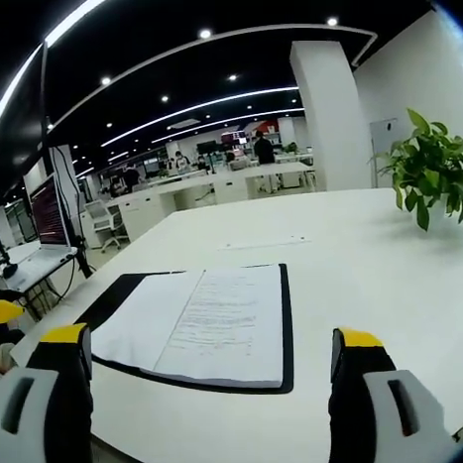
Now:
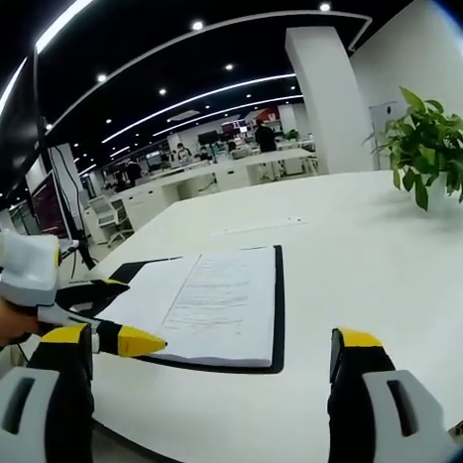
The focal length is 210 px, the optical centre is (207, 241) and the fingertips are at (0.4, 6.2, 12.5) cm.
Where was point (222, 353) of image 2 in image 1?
[232, 374]
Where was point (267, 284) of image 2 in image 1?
[274, 303]
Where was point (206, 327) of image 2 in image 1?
[214, 347]
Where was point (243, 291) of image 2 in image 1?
[250, 311]
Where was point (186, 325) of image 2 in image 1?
[193, 345]
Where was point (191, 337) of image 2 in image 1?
[199, 357]
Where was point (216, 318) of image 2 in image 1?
[224, 338]
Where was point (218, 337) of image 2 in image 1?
[227, 358]
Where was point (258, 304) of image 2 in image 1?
[266, 325]
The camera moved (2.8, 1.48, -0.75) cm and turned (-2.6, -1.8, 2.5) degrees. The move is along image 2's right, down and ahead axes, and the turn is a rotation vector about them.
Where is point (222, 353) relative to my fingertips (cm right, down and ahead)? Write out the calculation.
In image 1: (232, 374)
Lens distortion: too large to triangulate
Depth by eye ≈ 24.7 cm
Right of the camera ≈ 2.0 cm
Down from the camera ≈ 14.8 cm
Offset = (right, down, depth) − fingertips = (2.0, 14.8, 24.7) − (0.4, 6.2, 12.5) = (1.6, 8.6, 12.2) cm
Is that point where the fingertips would close? no
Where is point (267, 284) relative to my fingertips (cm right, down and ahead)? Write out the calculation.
In image 1: (274, 303)
Lens distortion: too large to triangulate
Depth by eye ≈ 35.3 cm
Right of the camera ≈ 10.5 cm
Down from the camera ≈ 7.6 cm
Offset = (right, down, depth) − fingertips = (10.5, 7.6, 35.3) − (0.4, 6.2, 12.5) = (10.1, 1.4, 22.8) cm
Is that point where the fingertips would close? no
